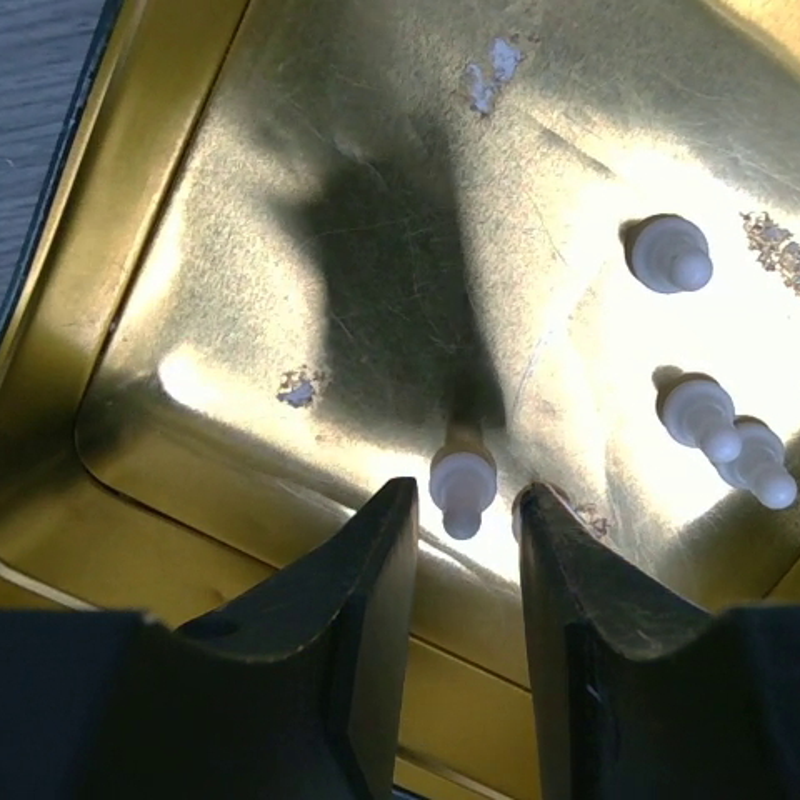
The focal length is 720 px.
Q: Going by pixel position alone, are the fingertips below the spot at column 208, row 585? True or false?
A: False
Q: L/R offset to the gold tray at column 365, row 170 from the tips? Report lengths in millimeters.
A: Left by 20 millimeters
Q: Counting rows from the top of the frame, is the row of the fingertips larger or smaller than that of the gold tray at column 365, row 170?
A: Larger
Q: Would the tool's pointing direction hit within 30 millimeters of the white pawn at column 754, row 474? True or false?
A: False
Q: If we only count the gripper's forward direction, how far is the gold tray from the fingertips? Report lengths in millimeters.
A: 51 millimeters
